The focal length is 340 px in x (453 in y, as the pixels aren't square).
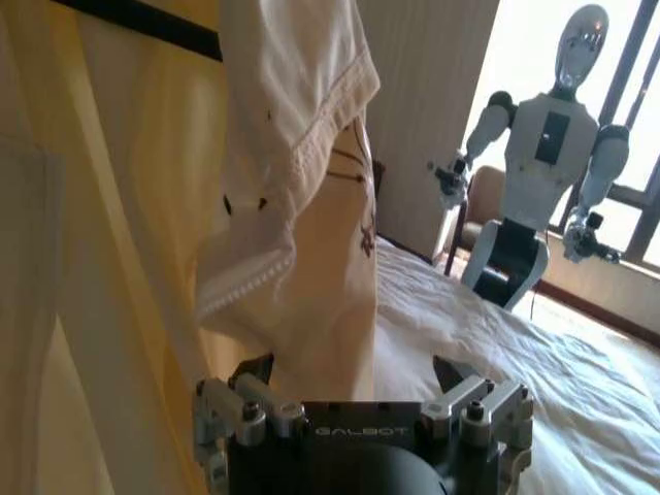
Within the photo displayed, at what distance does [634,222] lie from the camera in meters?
3.296

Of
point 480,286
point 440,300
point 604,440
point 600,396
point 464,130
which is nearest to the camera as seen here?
point 604,440

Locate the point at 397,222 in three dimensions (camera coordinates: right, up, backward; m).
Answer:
(0.634, 0.238, -3.253)

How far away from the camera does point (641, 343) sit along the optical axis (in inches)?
120.46

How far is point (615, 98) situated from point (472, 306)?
10.954ft

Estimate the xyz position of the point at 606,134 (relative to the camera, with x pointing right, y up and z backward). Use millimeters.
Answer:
(1024, 337, -1237)

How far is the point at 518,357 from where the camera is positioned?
0.936 metres

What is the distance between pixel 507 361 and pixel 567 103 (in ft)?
2.796

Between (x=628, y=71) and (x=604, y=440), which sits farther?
(x=628, y=71)

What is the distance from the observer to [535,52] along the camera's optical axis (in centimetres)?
339.5

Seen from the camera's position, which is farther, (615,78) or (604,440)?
(615,78)

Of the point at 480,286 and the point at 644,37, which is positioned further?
the point at 644,37

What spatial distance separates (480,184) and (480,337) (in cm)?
257.4

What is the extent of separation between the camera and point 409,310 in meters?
0.993

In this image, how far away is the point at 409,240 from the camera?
318.2 centimetres

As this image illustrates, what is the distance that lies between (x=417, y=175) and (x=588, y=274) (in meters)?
1.866

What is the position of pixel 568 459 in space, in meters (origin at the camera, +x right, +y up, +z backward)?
(0.460, -0.298, -0.646)

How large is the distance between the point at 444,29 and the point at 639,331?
274.7cm

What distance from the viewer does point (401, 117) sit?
3144 millimetres

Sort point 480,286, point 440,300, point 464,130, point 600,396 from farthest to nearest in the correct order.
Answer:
point 464,130
point 480,286
point 440,300
point 600,396

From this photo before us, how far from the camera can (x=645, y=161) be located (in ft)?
10.523

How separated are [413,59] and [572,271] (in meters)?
2.254

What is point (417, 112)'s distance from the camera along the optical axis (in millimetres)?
3075
